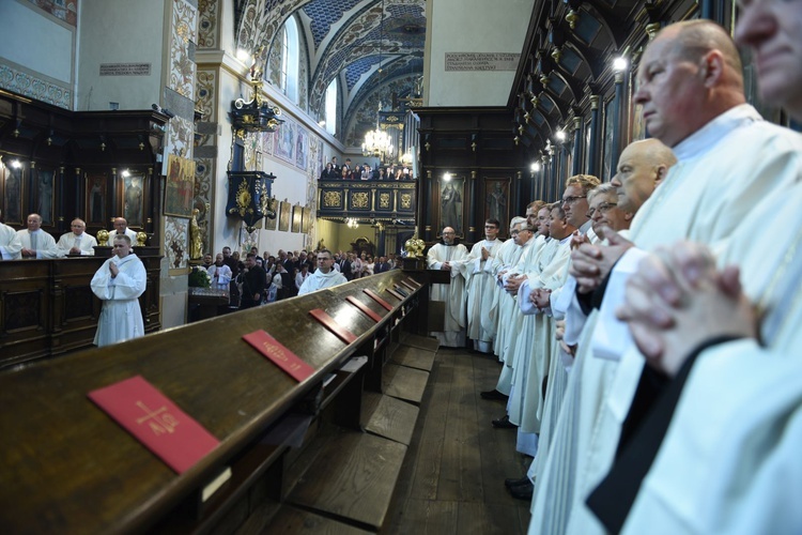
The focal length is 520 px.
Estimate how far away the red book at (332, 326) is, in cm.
291.2
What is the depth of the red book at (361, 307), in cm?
383.7
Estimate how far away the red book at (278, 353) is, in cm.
206.2
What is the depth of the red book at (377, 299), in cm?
457.0
